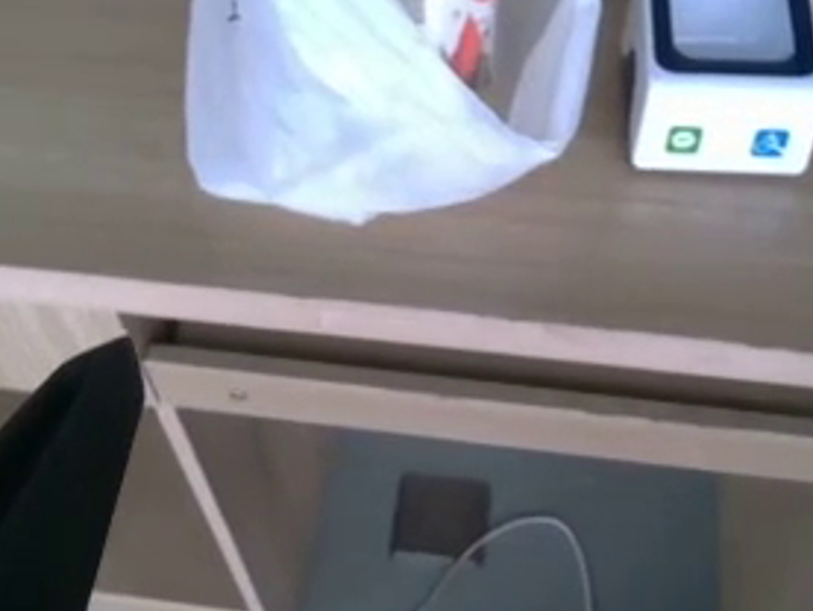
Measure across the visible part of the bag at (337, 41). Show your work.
Physical size ~ 20.8 cm
Edge pixels: (189, 41), (594, 41)
Size in the image = 594 - 189 = 405 px
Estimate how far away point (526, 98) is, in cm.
49.5
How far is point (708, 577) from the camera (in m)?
1.16
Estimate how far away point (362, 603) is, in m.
1.15
